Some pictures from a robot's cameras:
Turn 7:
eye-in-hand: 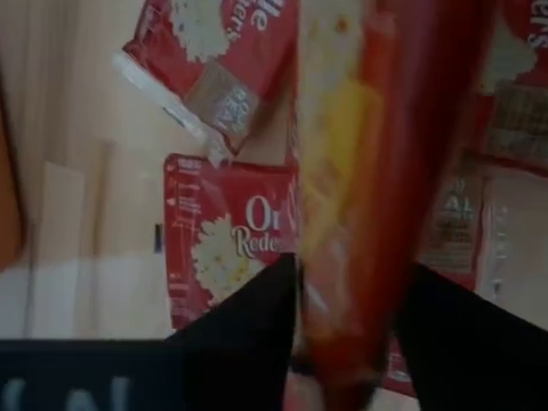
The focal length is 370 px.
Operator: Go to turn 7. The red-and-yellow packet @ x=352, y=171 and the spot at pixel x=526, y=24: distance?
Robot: 10.6 centimetres
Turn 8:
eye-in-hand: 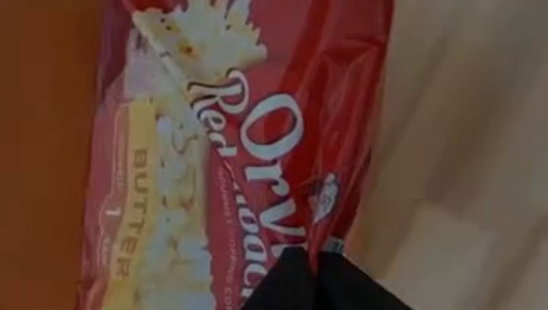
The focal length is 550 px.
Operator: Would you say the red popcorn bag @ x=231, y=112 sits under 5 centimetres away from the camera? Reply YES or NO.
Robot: NO
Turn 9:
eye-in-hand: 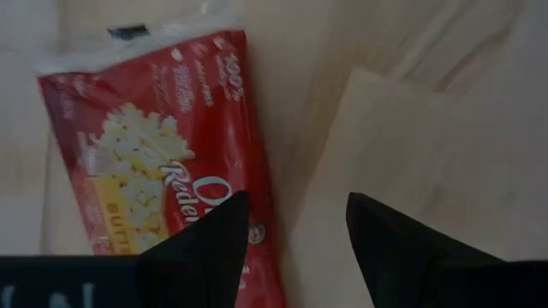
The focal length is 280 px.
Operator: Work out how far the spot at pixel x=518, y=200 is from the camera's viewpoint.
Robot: 10.8 centimetres
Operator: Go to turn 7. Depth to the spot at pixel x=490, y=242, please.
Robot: 13.6 centimetres
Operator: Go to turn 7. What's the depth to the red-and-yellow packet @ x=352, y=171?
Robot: 7.0 centimetres
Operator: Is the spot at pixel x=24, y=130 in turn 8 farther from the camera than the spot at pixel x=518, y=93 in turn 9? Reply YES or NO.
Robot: YES
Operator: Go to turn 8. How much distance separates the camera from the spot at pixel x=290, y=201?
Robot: 11.4 centimetres
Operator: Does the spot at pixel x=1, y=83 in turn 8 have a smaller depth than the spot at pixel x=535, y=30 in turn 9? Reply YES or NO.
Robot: NO
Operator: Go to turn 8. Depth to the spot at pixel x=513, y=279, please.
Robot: 27.9 centimetres
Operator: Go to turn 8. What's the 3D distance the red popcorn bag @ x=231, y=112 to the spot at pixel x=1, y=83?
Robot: 19.1 centimetres
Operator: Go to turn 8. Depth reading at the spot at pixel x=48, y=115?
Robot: 28.7 centimetres
